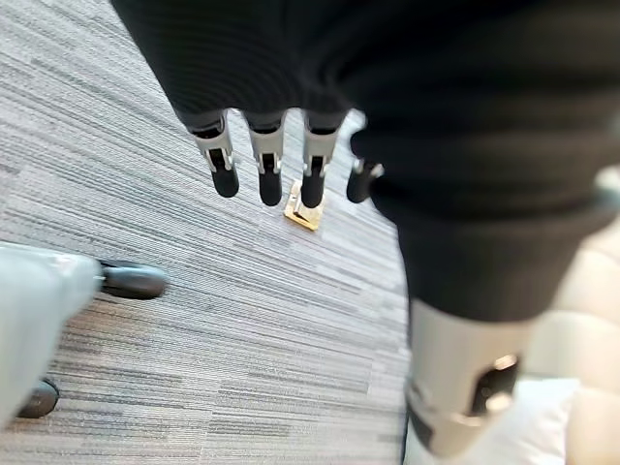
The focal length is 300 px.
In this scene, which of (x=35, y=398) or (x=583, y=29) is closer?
(x=583, y=29)

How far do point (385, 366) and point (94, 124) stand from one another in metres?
0.881

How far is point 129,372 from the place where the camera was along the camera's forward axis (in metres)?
0.545

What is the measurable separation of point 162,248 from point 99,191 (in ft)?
0.457

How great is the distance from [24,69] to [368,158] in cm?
69.8

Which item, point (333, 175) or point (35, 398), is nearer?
point (35, 398)

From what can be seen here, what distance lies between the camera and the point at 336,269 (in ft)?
2.627

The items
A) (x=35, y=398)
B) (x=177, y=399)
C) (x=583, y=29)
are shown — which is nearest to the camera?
(x=583, y=29)

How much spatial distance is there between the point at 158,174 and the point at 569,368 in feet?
3.647

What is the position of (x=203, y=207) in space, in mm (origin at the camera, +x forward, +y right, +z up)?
(627, -232, 86)

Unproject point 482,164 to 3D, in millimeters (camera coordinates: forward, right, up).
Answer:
(47, 26, 13)

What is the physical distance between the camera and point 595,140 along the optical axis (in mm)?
43

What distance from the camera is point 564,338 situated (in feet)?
2.792

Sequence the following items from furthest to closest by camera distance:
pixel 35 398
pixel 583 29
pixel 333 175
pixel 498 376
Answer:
pixel 333 175
pixel 35 398
pixel 498 376
pixel 583 29

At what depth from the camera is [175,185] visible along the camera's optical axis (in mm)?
599

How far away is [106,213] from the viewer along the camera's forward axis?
0.536 meters

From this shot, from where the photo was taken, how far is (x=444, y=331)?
6.4 cm

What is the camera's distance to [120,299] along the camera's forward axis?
0.544 meters

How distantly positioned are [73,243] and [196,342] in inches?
10.82

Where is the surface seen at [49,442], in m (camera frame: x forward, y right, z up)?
(0.482, -0.427, -0.309)

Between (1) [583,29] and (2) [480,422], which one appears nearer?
(1) [583,29]

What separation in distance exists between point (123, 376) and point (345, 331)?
498 mm

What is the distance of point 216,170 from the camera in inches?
6.44
